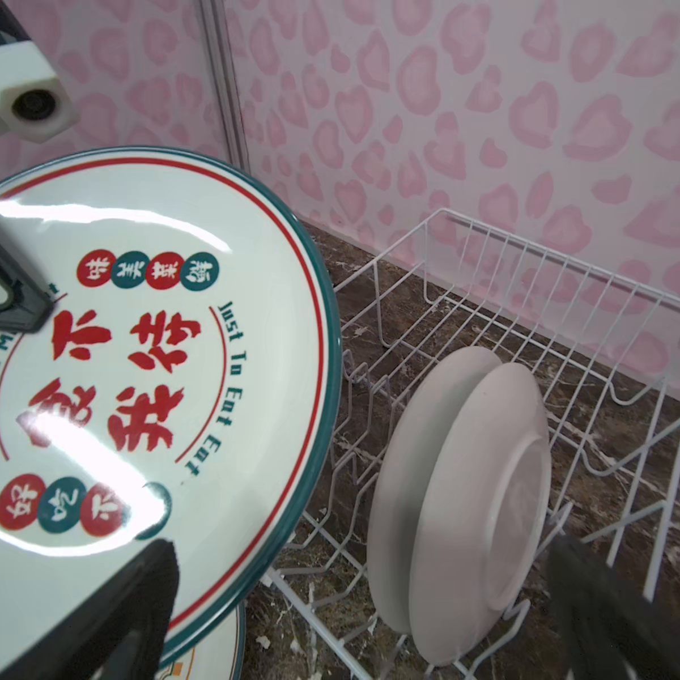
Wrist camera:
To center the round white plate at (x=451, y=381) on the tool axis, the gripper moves 0.061 metres to the right and 0.043 metres down.
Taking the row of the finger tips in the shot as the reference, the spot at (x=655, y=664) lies below it.
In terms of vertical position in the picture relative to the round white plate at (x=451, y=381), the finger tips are further down.
